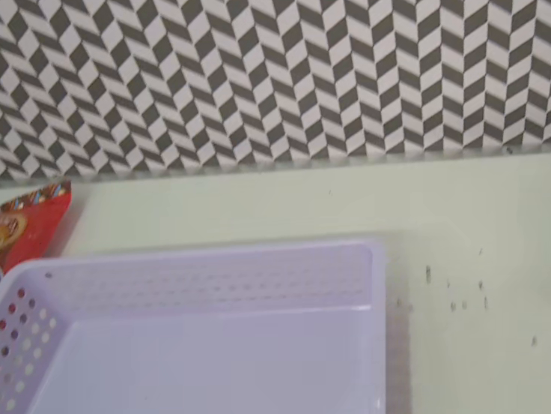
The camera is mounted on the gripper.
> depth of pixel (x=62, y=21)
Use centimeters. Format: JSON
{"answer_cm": 57.9}
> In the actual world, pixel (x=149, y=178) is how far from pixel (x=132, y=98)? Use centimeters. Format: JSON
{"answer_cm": 10.0}
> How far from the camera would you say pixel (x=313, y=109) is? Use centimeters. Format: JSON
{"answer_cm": 59.6}
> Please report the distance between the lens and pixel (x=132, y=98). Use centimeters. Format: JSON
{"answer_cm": 63.0}
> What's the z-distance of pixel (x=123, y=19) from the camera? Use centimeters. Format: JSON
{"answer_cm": 56.4}
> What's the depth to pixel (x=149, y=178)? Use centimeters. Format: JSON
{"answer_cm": 68.0}
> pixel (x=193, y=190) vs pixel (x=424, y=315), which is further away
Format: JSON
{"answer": "pixel (x=193, y=190)"}
